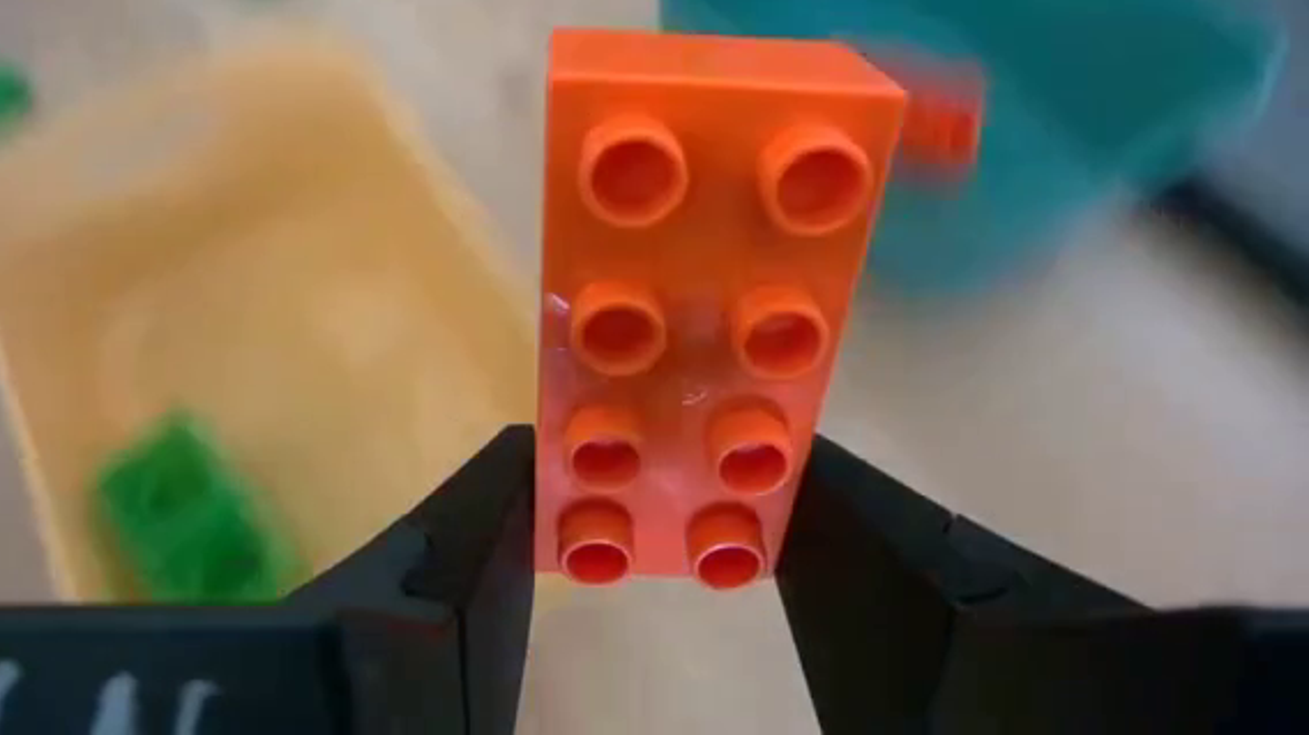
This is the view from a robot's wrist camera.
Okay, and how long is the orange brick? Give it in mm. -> 63 millimeters
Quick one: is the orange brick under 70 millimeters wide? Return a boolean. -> true
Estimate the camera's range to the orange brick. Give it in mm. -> 74 millimeters
